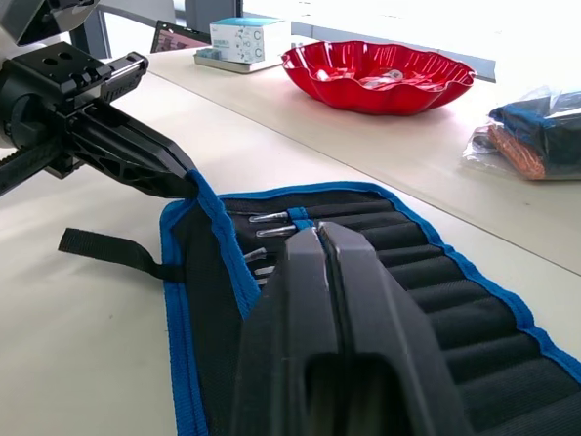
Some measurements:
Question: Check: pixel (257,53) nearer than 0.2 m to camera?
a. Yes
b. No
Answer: b

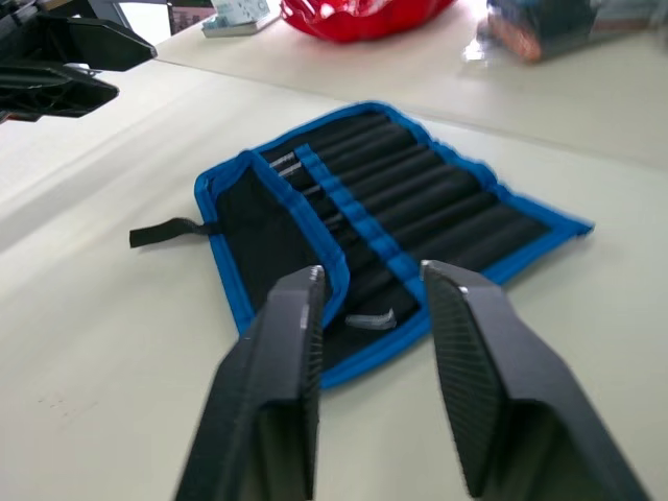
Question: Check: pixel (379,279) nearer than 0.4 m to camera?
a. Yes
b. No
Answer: a

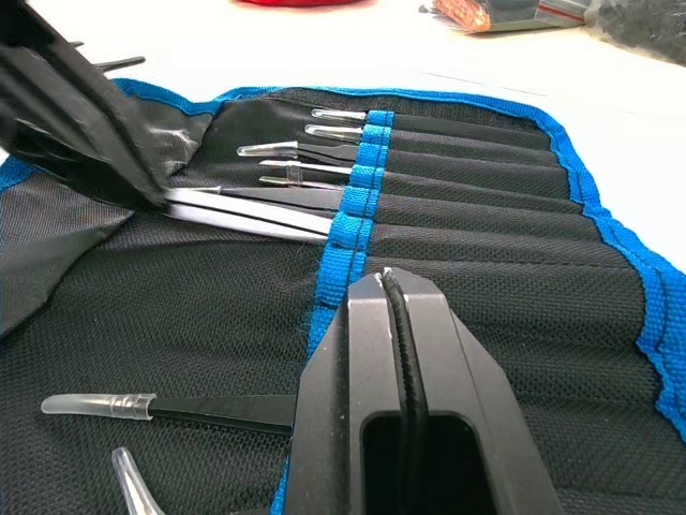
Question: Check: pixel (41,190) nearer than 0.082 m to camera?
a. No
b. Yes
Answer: a

